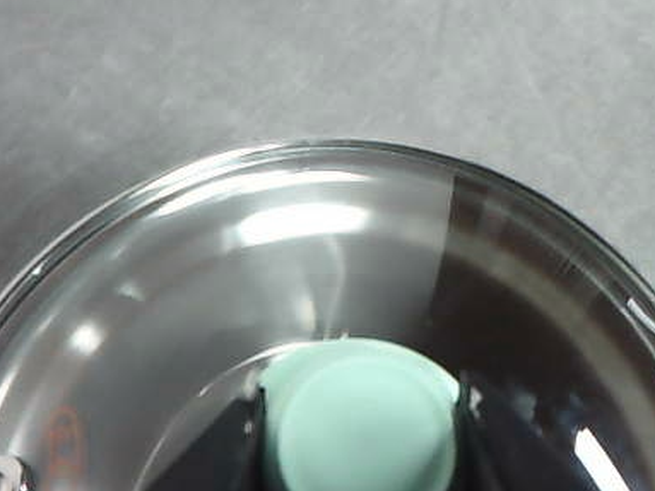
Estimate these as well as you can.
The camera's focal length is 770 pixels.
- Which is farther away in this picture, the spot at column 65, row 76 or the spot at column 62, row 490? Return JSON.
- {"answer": "spot at column 65, row 76"}
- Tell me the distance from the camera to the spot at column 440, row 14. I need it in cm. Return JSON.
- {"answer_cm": 41.3}
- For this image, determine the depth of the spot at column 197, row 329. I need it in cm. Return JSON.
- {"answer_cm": 18.3}
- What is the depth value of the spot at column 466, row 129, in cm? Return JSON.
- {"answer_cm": 38.1}
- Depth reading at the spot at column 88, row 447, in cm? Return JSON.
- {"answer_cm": 16.9}
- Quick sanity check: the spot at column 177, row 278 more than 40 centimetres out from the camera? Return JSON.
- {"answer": false}
